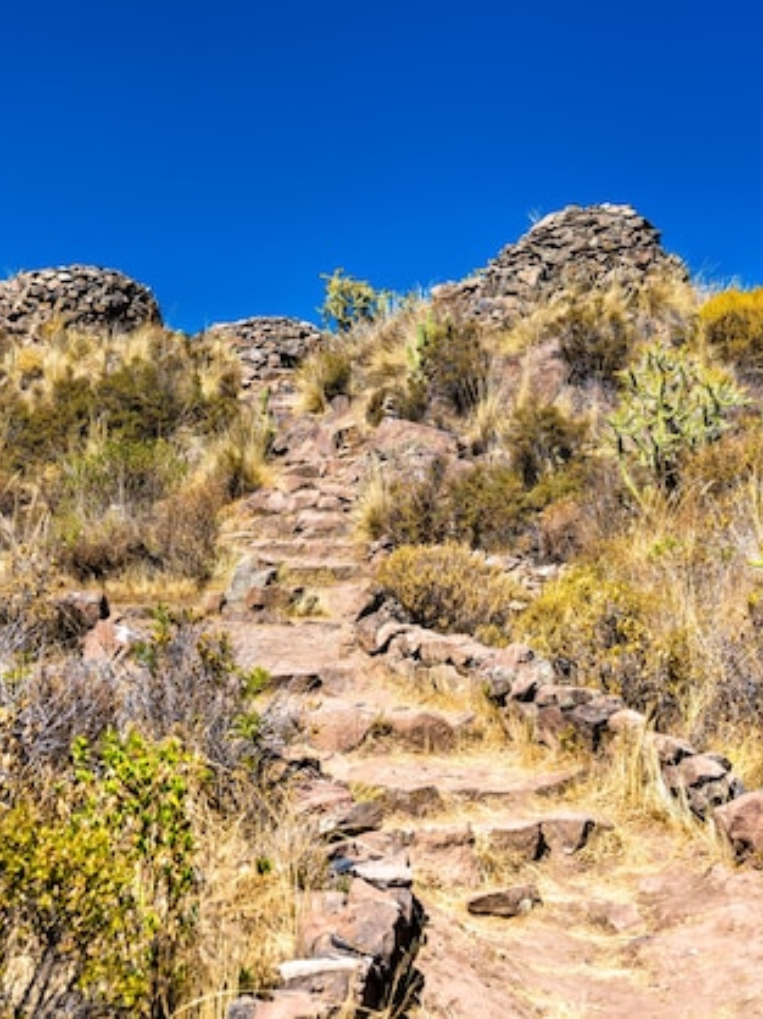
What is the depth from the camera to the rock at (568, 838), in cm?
410.5
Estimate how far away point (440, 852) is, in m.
3.900
